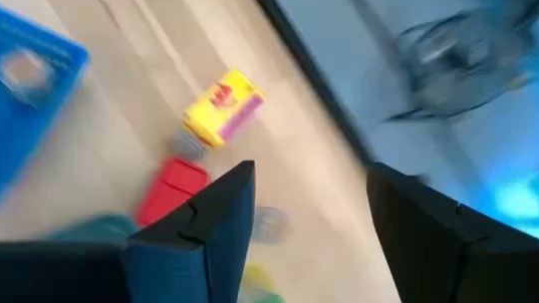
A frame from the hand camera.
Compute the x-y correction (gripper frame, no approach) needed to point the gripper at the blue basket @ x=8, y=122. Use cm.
It's 27.5 cm left and 5.5 cm down.
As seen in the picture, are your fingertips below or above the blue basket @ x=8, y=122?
The fingertips appear below the blue basket @ x=8, y=122 in the picture.
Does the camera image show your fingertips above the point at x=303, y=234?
Yes.
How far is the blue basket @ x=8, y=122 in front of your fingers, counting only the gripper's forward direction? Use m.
0.193 m from the fingertips.
